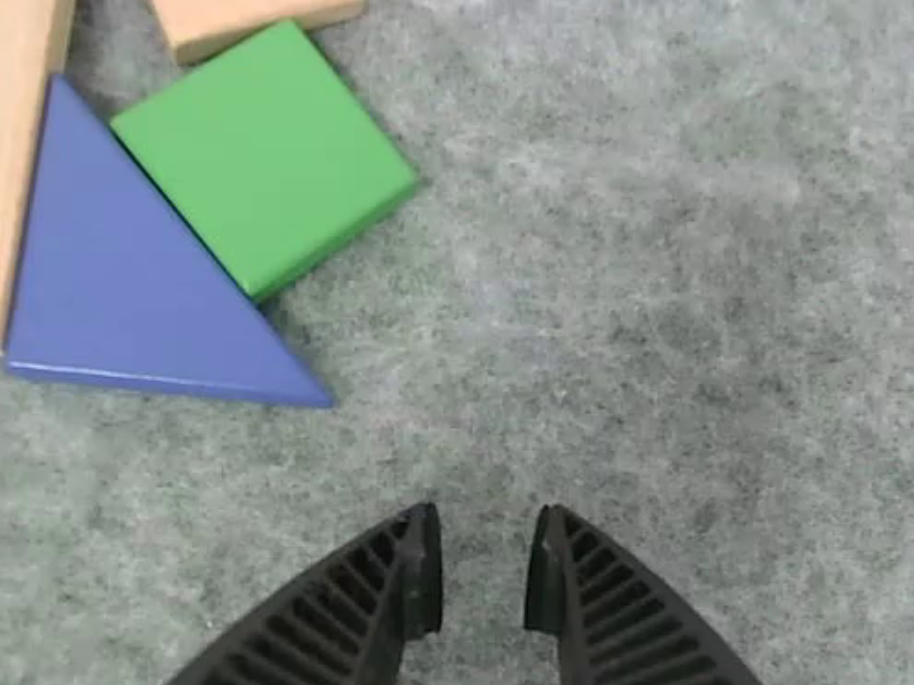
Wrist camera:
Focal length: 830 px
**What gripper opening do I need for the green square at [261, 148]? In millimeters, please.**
Probably around 35 mm.

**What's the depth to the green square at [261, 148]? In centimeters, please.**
Estimated at 13.7 cm.

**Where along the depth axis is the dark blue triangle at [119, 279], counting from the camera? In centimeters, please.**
Its depth is about 12.8 cm.

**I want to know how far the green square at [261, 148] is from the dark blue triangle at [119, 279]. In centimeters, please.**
I get 3.1 cm.

